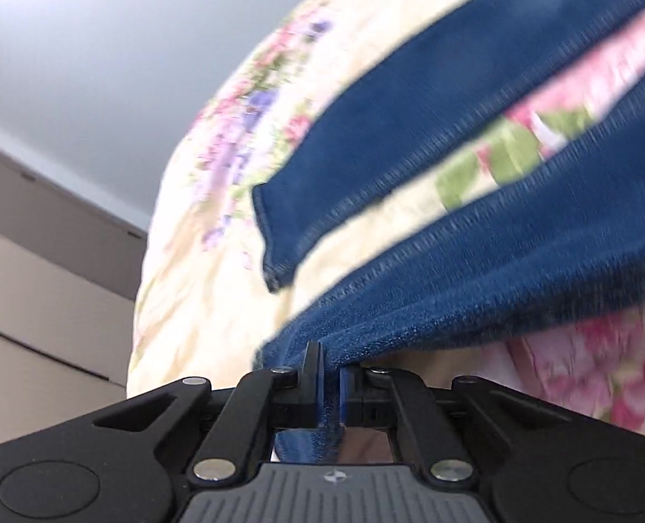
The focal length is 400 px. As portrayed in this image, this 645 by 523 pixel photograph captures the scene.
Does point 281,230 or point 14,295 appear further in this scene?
point 14,295

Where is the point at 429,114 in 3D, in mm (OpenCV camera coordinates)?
(88, -122, 312)

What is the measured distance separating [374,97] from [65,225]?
2.50m

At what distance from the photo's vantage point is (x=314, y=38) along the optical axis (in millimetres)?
614

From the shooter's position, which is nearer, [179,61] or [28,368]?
[28,368]

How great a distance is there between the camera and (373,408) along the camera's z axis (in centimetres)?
9.9

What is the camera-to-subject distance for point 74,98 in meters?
1.98

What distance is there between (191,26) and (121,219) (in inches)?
56.42

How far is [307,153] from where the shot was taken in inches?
16.28

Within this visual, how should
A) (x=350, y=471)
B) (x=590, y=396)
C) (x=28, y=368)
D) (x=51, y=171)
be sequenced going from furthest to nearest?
(x=51, y=171) → (x=28, y=368) → (x=590, y=396) → (x=350, y=471)

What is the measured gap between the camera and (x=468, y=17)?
334 mm

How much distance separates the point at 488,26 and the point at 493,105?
0.11 m

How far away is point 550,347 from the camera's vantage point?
0.18 metres

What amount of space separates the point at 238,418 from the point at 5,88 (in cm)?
289.4

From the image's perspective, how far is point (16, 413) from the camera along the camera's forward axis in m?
1.07

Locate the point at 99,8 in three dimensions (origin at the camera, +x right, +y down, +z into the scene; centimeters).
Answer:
(-118.9, -133.0, 158.1)

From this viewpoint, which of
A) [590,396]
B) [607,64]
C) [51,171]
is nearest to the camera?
[590,396]

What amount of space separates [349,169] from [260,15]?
1.84 metres

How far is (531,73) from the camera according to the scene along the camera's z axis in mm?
249

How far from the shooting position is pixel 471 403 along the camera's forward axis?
0.08 m

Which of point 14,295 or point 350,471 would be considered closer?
point 350,471

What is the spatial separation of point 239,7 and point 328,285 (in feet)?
6.36

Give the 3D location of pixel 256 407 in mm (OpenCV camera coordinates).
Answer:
(-15, 32, 84)
